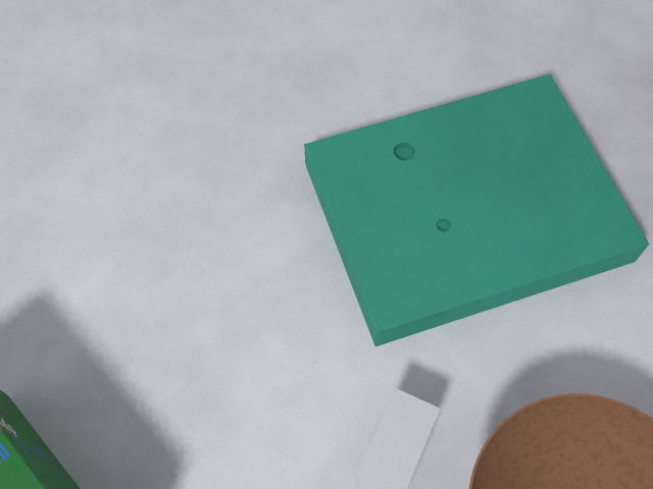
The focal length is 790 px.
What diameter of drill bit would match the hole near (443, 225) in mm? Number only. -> 8
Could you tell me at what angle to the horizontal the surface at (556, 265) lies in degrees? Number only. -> 0
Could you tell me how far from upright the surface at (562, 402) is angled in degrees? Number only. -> 15
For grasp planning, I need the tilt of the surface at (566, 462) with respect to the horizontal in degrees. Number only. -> 55
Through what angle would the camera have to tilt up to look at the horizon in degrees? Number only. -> 64
